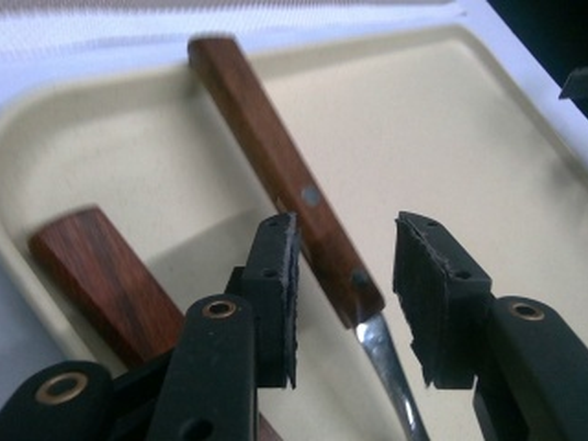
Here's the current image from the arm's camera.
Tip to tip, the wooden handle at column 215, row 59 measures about 9.2 cm.
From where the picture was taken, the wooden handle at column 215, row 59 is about 11.8 cm away.
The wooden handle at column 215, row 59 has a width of 1.2 cm.
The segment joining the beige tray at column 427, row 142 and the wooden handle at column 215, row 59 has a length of 14.3 cm.
